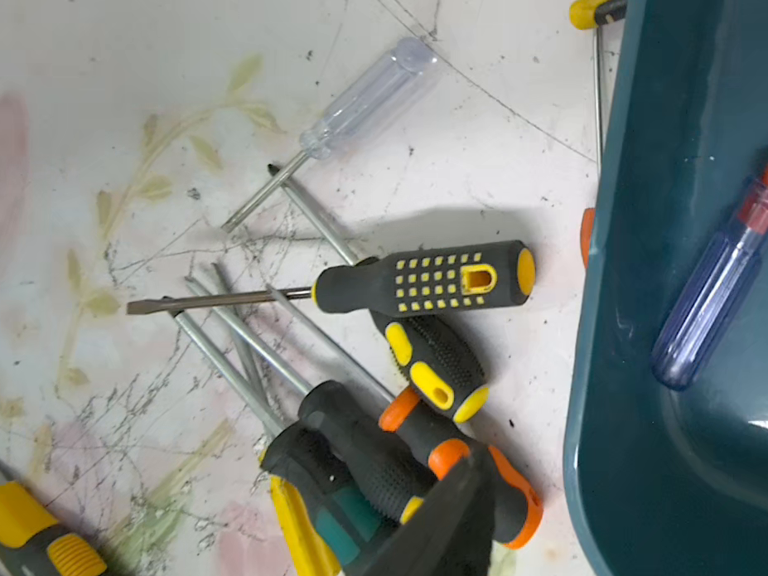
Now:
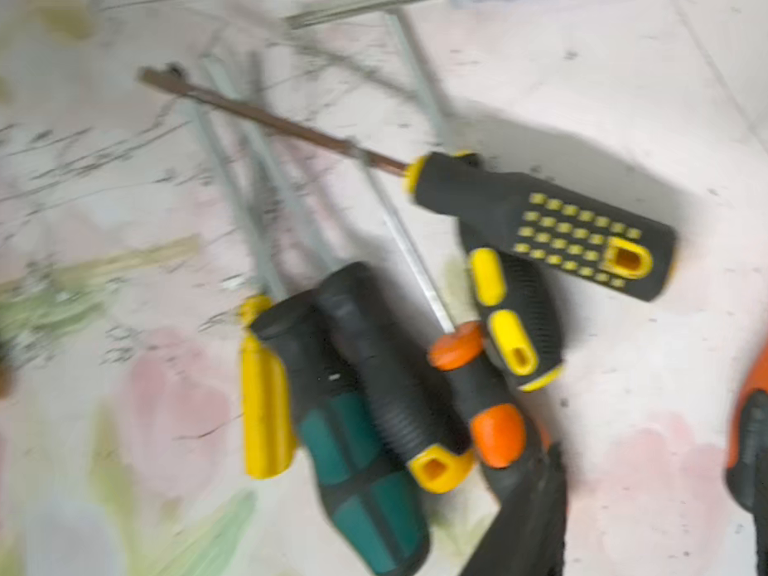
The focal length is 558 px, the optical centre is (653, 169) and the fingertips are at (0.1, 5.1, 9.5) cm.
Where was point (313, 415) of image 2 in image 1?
[322, 514]
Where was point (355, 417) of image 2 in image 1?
[354, 503]
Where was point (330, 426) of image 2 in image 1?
[335, 517]
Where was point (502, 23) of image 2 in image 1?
[360, 154]
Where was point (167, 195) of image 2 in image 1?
[199, 398]
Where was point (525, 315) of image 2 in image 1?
[434, 359]
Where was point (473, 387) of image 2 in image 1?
[417, 434]
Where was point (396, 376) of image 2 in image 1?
[370, 455]
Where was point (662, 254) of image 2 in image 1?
[506, 263]
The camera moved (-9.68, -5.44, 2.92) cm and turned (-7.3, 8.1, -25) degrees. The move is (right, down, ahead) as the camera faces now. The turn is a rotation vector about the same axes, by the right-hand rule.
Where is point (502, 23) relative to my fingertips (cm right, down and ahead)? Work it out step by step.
In image 1: (360, 154)
Lens distortion: small
Corrected for the turn = (360, 154) rotated by (7.3, -8.1, 25) degrees = (298, -76)
Disparity in x = 298 - 502 = -204 px
Pixels from centre = 298 - 653 = -355 px
Depth = (focal length * move right - pixels from centre * move ahead) / disparity = (558 * (-9.68) - (-355) * 2.92) / (-204) = (-5401.44 - (-1036.6)) / (-204) = -4364.84 / (-204) = 21.4 cm
Right of the camera ≈ -5.8 cm
Down from the camera ≈ -5.2 cm
Offset = (right, down, depth) - fingertips = (-5.8, -5.2, 21.4) - (0.1, 5.1, 9.5) = (-5.9, -10.3, 11.9) cm
Between the fingers? no
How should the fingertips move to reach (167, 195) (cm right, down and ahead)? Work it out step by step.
In image 1: (199, 398)
Lens distortion: small
Corrected for the turn = (199, 398) rotated by (7.3, -8.1, 25) degrees = (15, 94)
Disparity in x = 15 - 167 = -152 px
Pixels from centre = 15 - 653 = -638 px
Depth = (focal length * move right - pixels from centre * move ahead) / disparity = (558 * (-9.68) - (-638) * 2.92) / (-152) = (-5401.44 - (-1862.96)) / (-152) = -3538.48 / (-152) = 23.3 cm
Right of the camera = (x - centre x) * depth / focal length = (167 - 653) * 23.3 / 558 = -20.3 cm
Down from the camera = (y - centre y) * depth / focal length = (195 - 169) * 23.3 / 558 = 1.1 cm
Offset = (right, down, depth) - fingertips = (-20.3, 1.1, 23.3) - (0.1, 5.1, 9.5) = (-20.4, -4.0, 13.8) cm
Between the fingers? no
